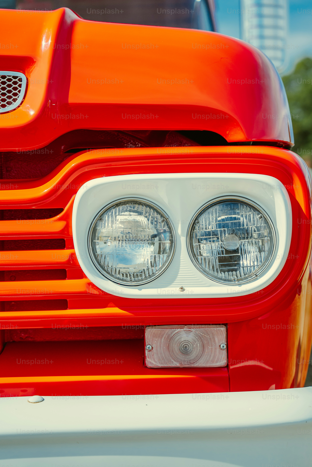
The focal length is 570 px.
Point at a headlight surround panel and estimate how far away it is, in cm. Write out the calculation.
Position in the image: (180, 215)
Edge pixels: (74, 230), (291, 225)
Apparent size = √((291 − 74)² + (230 − 225)²) = 217 px
Actual size ≈ 36.0 cm
Depth = focal length × actual size ÷ apparent size = 570 × 36.0 ÷ 217 = 94.6 cm
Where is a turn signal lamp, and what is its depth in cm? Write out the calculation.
Position in the image: (185, 346)
Edge pixels: (145, 347), (225, 345)
Apparent size = √((225 − 145)² + (347 − 345)²) = 80 px
Actual size ≈ 13.9 cm
Depth = focal length × actual size ÷ apparent size = 570 × 13.9 ÷ 80 = 99.0 cm
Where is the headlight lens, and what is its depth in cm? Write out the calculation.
Position in the image: (131, 242)
Edge pixels: (89, 247), (174, 235)
Apparent size = √((174 − 89)² + (247 − 235)²) = 86 px
Actual size ≈ 14.4 cm
Depth = focal length × actual size ÷ apparent size = 570 × 14.4 ÷ 86 = 95.4 cm
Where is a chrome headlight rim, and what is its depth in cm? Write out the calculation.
Position in the image: (245, 201)
Edge pixels: (209, 201), (256, 279)
Apparent size = √((256 − 209)² + (279 − 201)²) = 91 px
Actual size ≈ 15.3 cm
Depth = focal length × actual size ÷ apparent size = 570 × 15.3 ÷ 91 = 95.8 cm
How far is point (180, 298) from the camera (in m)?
0.96
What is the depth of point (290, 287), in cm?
97.1
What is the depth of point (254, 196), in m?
0.95
